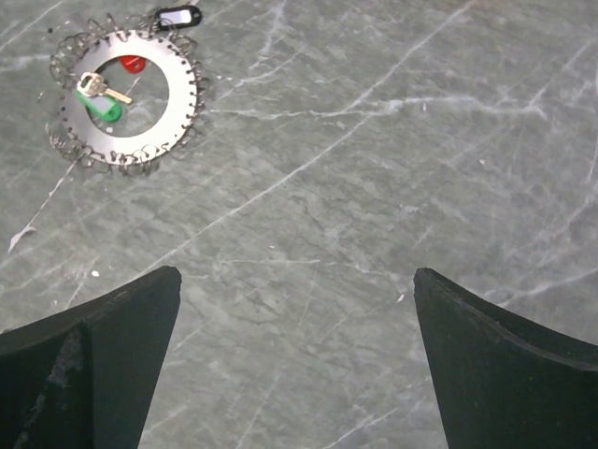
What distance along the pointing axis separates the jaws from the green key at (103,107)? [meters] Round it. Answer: 0.26m
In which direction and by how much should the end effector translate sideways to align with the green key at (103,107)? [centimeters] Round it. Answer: left: 20cm
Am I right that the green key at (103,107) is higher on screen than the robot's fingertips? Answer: yes
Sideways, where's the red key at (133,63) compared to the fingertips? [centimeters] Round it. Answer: left: 18cm
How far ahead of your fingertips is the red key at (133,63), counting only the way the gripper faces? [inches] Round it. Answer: 12in
